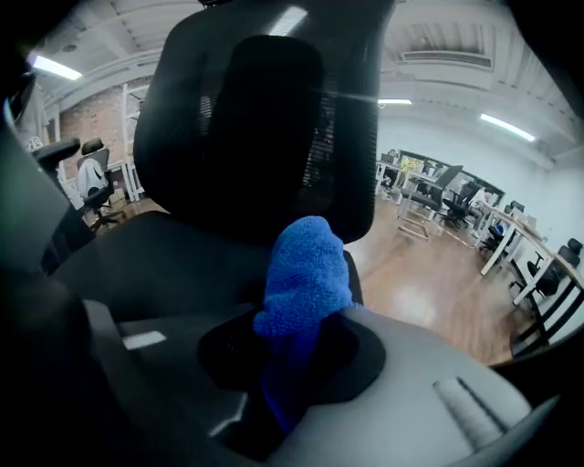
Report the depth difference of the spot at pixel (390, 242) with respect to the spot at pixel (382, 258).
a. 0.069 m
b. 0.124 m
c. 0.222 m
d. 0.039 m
c. 0.222 m
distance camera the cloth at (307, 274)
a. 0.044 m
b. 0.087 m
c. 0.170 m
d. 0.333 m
b. 0.087 m
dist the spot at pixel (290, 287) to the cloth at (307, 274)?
0.014 m
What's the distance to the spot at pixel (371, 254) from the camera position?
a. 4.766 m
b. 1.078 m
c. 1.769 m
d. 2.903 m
b. 1.078 m
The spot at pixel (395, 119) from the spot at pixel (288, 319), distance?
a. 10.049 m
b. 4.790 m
b. 4.790 m
